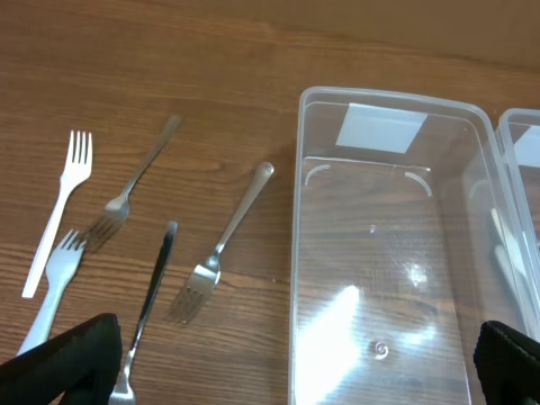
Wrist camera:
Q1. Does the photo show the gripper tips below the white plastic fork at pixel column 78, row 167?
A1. yep

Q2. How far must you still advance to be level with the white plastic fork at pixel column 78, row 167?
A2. 286 mm

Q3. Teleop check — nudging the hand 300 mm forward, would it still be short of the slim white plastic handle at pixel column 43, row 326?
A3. nope

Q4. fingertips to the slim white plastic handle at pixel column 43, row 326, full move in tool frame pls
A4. left: 216 mm, down: 155 mm, forward: 156 mm

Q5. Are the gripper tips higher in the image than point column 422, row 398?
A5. yep

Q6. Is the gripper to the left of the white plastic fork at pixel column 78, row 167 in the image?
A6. nope

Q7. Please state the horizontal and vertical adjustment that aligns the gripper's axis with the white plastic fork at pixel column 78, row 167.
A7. left: 233 mm, down: 61 mm

